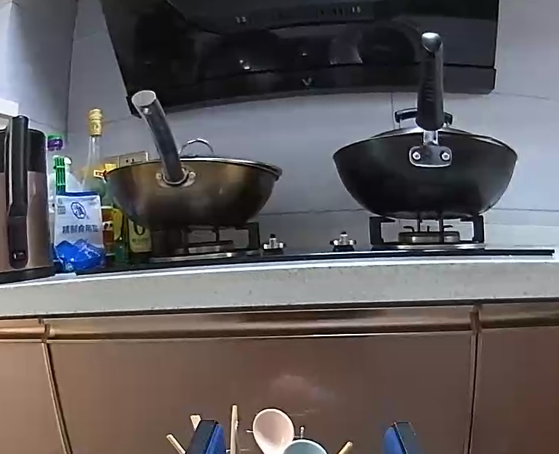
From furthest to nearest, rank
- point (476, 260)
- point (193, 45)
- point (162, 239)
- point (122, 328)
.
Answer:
point (193, 45), point (162, 239), point (122, 328), point (476, 260)

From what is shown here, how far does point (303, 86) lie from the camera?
102.2 centimetres

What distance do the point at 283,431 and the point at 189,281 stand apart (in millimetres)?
200

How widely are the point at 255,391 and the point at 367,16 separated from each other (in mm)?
798

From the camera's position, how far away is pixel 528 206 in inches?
39.06

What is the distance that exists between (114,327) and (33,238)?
0.820 ft

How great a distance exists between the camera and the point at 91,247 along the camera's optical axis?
0.83 m

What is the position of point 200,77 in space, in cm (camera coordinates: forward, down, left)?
(102.5, -36.3, 18.7)

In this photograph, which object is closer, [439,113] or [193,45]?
[439,113]

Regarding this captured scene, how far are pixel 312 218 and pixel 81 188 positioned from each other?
0.53 meters

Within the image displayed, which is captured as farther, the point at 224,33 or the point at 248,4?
the point at 224,33

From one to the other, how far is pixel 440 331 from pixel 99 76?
112.5 cm

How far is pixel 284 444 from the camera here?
1.415 feet

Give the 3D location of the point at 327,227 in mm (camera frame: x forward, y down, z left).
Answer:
(1067, 0, -114)

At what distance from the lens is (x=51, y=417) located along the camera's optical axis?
55.4cm

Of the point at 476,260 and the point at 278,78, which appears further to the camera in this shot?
the point at 278,78

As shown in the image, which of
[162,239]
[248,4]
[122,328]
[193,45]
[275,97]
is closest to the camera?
[122,328]

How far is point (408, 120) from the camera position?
2.520 feet

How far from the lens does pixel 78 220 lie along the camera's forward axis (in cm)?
81.1

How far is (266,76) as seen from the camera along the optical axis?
1.02 meters

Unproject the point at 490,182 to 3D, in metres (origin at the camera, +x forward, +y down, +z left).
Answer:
(0.640, -0.080, -0.322)

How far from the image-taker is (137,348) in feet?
1.73

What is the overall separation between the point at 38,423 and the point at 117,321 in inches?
9.20
